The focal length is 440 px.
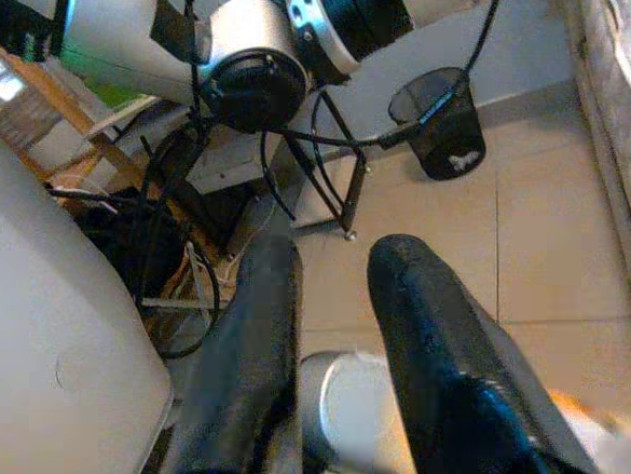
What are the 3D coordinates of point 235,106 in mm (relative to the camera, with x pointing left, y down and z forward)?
(54, -88, 293)

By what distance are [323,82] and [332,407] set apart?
0.227m

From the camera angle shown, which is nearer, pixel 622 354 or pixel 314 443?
pixel 314 443

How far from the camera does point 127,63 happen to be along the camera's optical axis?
0.258m

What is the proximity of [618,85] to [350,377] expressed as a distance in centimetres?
58.8

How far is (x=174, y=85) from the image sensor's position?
10.93 inches

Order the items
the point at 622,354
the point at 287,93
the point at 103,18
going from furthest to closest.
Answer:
the point at 622,354 > the point at 287,93 > the point at 103,18

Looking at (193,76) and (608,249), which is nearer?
(193,76)

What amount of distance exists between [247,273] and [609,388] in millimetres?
950

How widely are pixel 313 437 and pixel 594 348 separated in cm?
77.1

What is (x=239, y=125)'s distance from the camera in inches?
12.18

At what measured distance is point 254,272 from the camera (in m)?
0.081

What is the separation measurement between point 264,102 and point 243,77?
22 mm

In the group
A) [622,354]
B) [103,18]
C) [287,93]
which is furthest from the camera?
[622,354]

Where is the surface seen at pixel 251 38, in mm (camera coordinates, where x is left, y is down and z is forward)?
(40, -124, 272)

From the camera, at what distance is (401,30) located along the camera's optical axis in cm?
27.4

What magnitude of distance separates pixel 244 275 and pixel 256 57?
227 millimetres

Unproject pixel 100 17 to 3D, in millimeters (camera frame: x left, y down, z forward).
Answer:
(120, -122, 239)

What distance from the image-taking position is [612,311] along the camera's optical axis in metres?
0.869

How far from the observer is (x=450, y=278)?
0.079m

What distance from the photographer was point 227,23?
278mm

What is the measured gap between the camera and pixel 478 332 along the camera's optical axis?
6.7 cm
